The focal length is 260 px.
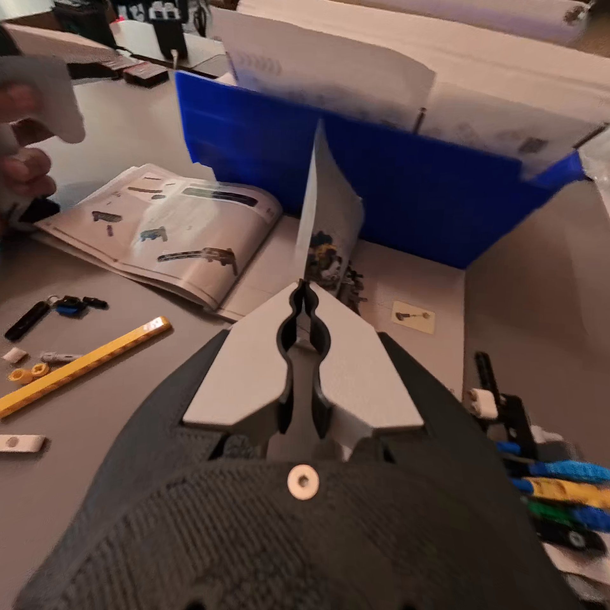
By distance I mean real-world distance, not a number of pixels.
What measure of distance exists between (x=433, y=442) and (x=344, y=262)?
15.4 centimetres

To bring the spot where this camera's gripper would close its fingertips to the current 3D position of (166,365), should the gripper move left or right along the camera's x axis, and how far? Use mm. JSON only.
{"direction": "left", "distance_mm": 96}

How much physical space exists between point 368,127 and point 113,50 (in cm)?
21.6

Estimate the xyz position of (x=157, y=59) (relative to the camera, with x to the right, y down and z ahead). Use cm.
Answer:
(-26.8, -44.4, 46.4)

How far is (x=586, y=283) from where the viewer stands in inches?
9.71

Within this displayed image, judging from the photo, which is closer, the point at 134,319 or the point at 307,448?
the point at 307,448

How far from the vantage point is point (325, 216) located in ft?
0.48

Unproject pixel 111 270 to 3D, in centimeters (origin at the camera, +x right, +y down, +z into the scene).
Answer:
(-16.3, -2.9, 21.5)

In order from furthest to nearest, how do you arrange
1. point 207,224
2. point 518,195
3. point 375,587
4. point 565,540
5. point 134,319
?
point 207,224, point 134,319, point 518,195, point 565,540, point 375,587

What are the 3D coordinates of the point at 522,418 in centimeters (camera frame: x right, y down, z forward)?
(11.6, 6.0, 13.6)

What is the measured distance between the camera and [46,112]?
19.5 cm

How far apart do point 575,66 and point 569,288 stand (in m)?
0.19

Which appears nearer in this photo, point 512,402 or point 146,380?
point 512,402

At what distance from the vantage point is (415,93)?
0.14m

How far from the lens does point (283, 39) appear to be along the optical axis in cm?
15.2

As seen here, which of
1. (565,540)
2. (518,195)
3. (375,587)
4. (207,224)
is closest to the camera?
(375,587)

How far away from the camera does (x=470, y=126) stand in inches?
6.01

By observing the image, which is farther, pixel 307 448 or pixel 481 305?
pixel 481 305

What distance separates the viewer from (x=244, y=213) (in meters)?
0.23

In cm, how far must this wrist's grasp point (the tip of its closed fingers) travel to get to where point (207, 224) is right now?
12.3

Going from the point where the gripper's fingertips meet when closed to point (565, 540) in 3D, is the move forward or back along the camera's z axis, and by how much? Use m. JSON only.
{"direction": "back", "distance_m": 0.049}

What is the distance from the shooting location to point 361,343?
89 millimetres

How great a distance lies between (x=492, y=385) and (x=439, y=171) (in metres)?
0.14

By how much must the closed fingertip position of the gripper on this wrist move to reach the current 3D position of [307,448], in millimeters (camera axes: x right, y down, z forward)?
(2, 102, 4)

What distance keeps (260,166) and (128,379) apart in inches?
7.90

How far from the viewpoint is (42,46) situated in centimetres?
17.8

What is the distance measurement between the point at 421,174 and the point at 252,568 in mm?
216
